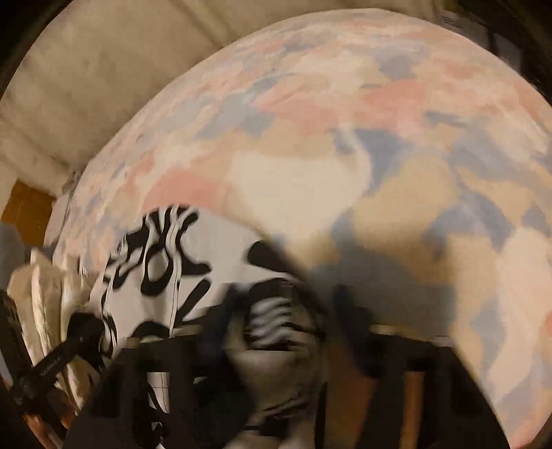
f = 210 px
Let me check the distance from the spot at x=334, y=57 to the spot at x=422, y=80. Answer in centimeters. 17.2
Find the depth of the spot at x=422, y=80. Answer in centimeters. 20.0
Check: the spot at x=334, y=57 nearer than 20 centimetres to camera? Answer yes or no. no
